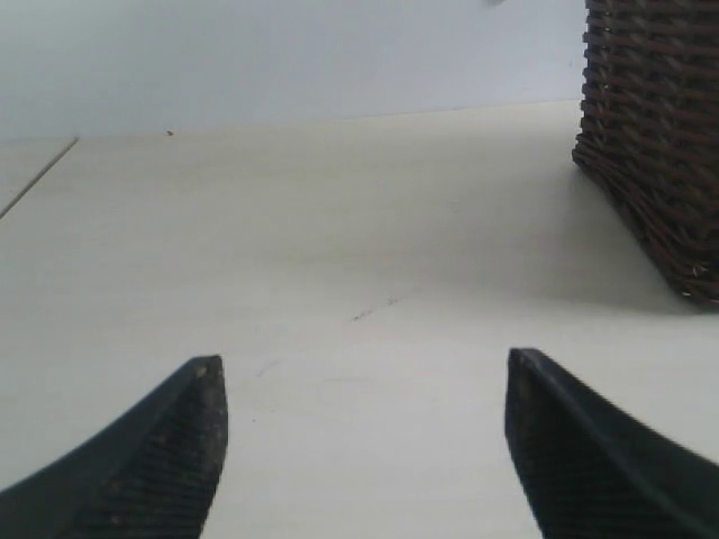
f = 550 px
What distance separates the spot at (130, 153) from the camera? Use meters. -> 0.650 m.
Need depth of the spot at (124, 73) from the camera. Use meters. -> 0.657 m.
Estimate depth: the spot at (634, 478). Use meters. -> 0.070 m.
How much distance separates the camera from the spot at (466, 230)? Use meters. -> 0.454 m.
